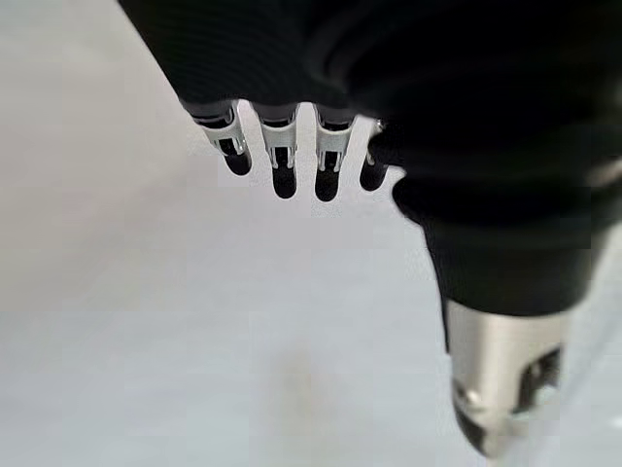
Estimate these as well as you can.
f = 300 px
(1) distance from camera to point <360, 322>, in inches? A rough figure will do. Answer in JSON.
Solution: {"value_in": 20}
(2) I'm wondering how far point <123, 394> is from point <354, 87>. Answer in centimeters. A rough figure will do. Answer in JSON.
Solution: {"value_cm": 59}
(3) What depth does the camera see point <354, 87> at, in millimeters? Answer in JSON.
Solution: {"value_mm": 61}
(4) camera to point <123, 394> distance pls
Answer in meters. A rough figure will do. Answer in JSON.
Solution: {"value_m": 0.49}
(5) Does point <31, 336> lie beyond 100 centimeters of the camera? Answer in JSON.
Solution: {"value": false}
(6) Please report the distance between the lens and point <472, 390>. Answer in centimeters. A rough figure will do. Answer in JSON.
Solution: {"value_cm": 12}
